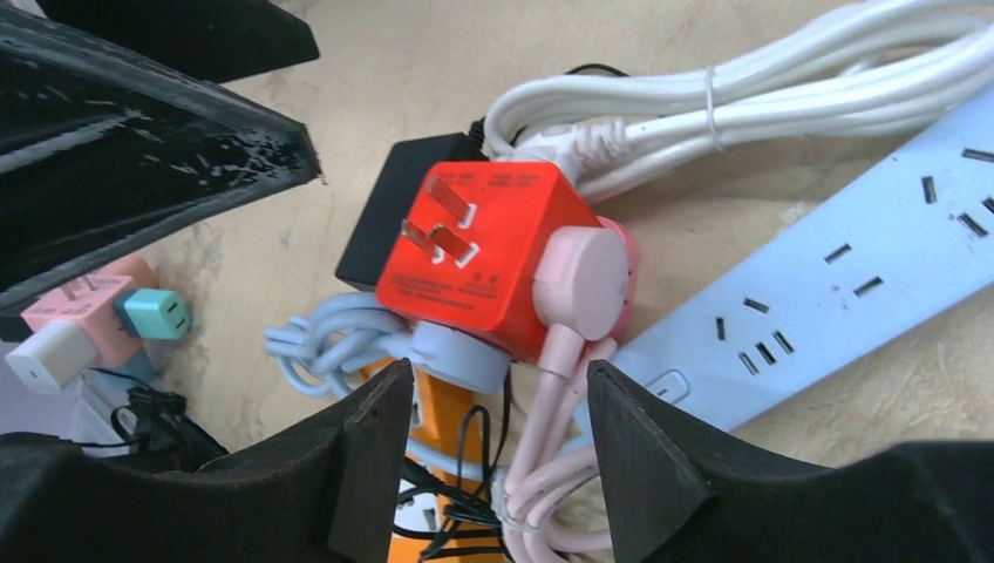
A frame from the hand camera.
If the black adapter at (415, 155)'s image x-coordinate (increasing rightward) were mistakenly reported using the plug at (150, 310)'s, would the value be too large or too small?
too small
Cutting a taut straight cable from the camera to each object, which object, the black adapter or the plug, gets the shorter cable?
the black adapter
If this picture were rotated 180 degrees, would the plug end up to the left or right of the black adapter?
right
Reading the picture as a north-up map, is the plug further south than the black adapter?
yes
